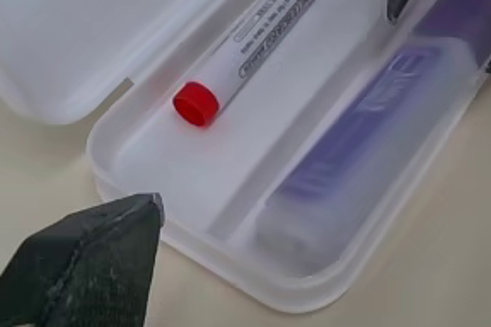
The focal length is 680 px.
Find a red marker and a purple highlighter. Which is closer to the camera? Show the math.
Red marker: at (254, 36), depth ≈ 22.8 cm
Purple highlighter: at (326, 198), depth ≈ 18.7 cm
Depths: 18.7 < 22.8
Answer: purple highlighter
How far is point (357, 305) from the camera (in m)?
0.192
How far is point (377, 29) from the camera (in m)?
0.248
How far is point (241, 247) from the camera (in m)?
0.199
